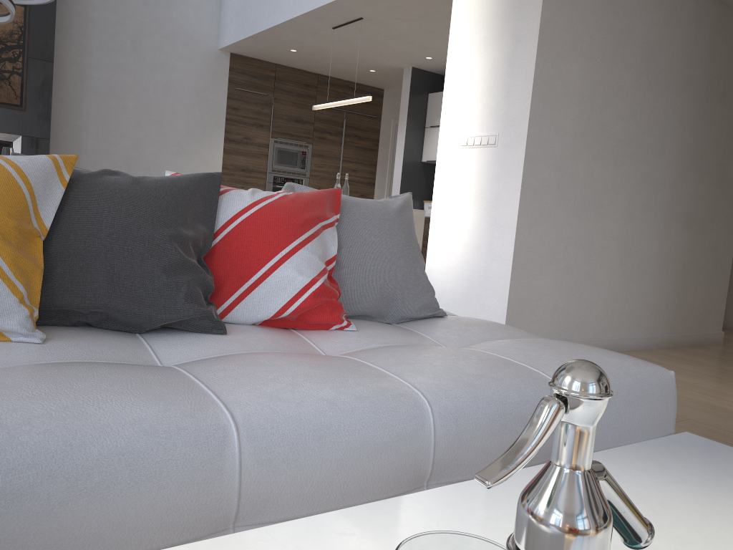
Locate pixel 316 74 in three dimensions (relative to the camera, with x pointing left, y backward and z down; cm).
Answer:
(64, -810, -256)

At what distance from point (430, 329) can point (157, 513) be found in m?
1.16

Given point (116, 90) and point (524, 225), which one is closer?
point (524, 225)

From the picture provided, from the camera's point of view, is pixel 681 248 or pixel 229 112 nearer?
pixel 681 248

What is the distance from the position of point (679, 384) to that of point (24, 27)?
245 inches

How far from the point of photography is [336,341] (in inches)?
65.8

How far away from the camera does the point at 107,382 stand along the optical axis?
1.07 metres

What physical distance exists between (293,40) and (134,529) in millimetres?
6384

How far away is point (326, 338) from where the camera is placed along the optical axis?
1688 millimetres

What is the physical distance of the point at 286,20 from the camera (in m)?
5.96

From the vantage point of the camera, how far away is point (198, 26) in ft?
23.6

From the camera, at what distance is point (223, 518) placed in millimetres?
1012

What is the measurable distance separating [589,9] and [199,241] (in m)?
3.08

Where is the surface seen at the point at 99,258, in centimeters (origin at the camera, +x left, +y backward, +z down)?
(61, -146, -4)

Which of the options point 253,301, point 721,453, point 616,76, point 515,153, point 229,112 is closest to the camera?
point 721,453

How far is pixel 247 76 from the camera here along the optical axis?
24.9 ft

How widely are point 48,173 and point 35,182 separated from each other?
0.05 m

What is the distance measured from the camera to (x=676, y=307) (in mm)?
4691

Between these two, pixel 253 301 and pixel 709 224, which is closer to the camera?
pixel 253 301

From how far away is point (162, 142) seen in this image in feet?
23.4

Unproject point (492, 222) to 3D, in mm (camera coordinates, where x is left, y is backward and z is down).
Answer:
(-746, -3748, -311)

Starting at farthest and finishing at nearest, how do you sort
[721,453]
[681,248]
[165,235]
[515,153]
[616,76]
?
[681,248], [616,76], [515,153], [165,235], [721,453]

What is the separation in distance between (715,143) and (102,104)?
5.80m
